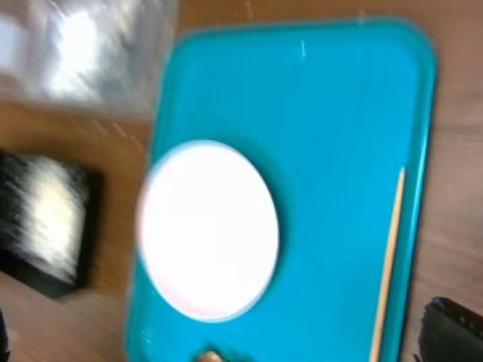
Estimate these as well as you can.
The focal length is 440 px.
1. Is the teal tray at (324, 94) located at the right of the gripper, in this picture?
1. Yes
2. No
1.
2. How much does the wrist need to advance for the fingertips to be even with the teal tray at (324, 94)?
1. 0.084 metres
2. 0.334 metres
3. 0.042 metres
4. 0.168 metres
2.
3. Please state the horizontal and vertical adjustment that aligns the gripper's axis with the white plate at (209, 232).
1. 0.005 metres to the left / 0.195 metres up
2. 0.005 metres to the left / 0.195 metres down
2.
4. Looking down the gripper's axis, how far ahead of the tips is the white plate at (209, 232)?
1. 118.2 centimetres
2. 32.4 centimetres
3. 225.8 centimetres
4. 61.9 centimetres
2.
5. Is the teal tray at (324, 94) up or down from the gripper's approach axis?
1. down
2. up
1.
